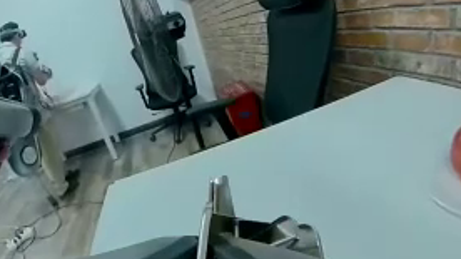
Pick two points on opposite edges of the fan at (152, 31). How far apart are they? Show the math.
Real size ≈ 30.3 cm
Opposite edges: (130, 38), (183, 22)
Size in pixels = √((183 − 130)² + (38 − 22)²) = 55 px
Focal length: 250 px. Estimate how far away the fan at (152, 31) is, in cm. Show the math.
Depth = focal length × real size ÷ size in pixels = 250 × 30.3 ÷ 55 = 137.7 cm
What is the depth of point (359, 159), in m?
0.367
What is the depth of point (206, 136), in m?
2.413
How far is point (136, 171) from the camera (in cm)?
220.6
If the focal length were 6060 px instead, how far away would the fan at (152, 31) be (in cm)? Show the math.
Depth = focal length × real size ÷ size in pixels = 6060 × 30.3 ÷ 55 = 3338.5 cm
